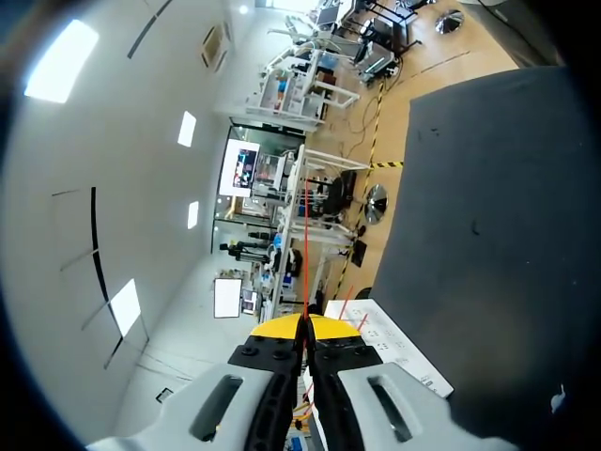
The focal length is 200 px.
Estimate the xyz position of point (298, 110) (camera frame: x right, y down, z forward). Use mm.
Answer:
(-164, -2653, 3826)

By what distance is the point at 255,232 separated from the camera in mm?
5245

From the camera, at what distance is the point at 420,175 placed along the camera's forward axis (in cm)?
31.5

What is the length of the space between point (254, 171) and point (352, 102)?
1824mm

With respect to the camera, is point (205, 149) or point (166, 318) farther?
point (205, 149)

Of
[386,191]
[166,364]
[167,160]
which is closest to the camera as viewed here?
[386,191]

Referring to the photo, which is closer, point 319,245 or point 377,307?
point 377,307

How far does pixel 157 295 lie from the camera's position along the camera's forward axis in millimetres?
2642

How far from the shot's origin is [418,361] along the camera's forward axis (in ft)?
0.715

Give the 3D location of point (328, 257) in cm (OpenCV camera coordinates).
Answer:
(29.4, 36.2, 254.7)

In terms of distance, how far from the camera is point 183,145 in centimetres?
286.0

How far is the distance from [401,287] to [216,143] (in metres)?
5.585

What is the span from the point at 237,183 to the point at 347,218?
1.321 metres

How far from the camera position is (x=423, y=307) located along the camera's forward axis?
0.868 ft

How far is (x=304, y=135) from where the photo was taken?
5.390 meters

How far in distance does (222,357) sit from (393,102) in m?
3.913

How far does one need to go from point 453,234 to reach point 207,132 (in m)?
4.849

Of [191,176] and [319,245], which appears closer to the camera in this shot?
[319,245]

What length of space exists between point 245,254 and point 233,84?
3898 millimetres

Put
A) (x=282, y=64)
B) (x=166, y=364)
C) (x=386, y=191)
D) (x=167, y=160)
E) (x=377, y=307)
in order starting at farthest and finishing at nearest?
1. (x=282, y=64)
2. (x=167, y=160)
3. (x=166, y=364)
4. (x=386, y=191)
5. (x=377, y=307)

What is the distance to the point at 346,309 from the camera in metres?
0.350

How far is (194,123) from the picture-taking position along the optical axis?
2979 millimetres

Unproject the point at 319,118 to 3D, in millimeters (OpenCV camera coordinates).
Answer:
(321, -2506, 3964)
